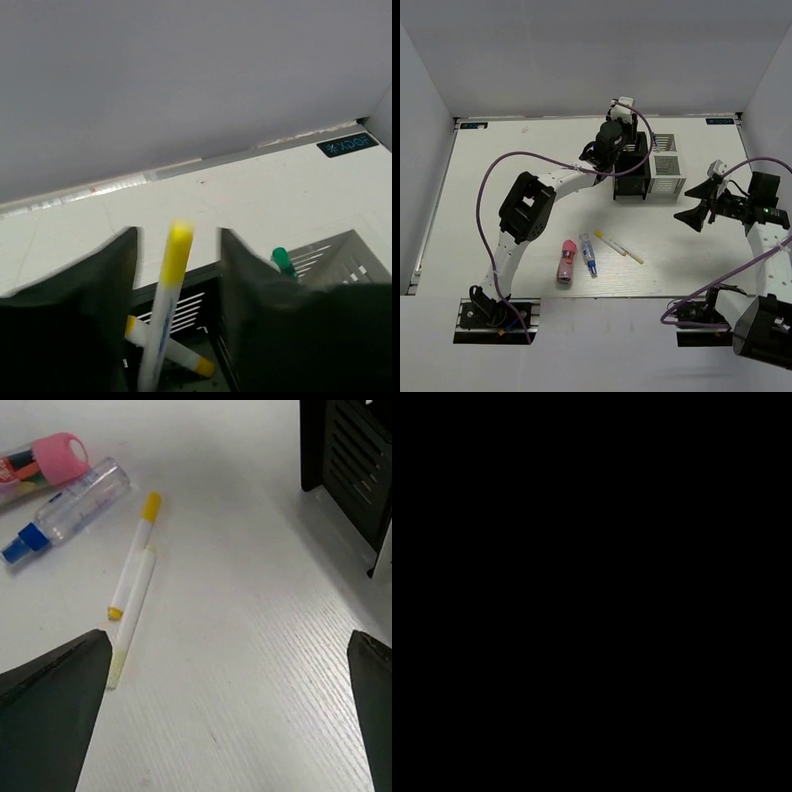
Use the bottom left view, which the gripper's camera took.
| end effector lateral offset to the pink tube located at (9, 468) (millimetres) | left 211 |
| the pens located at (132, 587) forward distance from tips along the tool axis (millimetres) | 158 |
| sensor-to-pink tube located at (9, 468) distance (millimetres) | 399 |
